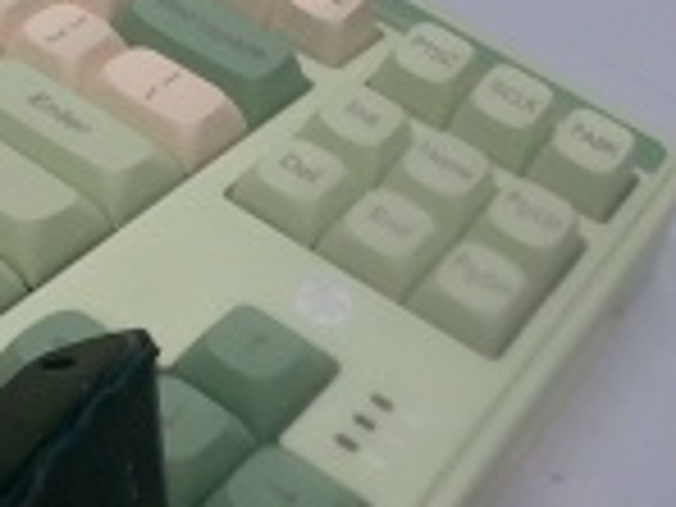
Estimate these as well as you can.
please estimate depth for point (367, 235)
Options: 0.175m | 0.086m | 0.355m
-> 0.175m
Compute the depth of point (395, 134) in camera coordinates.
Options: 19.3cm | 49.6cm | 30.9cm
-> 19.3cm
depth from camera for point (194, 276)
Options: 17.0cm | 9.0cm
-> 17.0cm
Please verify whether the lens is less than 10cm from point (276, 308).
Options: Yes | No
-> No
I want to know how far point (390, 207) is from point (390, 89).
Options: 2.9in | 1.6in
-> 1.6in
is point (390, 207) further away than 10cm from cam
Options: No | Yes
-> Yes
